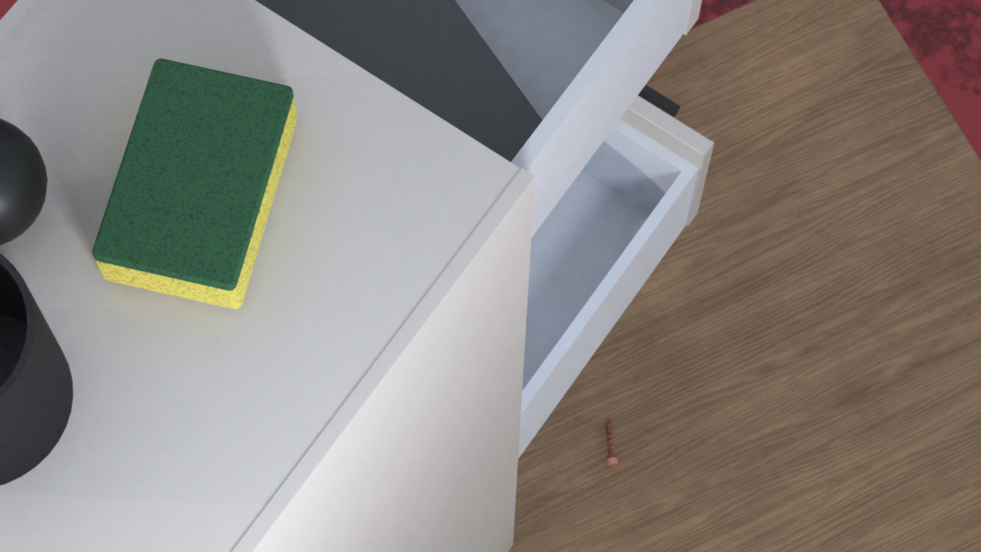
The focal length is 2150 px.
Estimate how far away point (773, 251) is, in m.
1.641
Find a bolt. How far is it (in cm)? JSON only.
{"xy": [610, 445], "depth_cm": 157.8}
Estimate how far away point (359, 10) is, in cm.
107.5
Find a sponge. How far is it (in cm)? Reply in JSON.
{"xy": [196, 183], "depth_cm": 91.4}
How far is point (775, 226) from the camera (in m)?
1.648
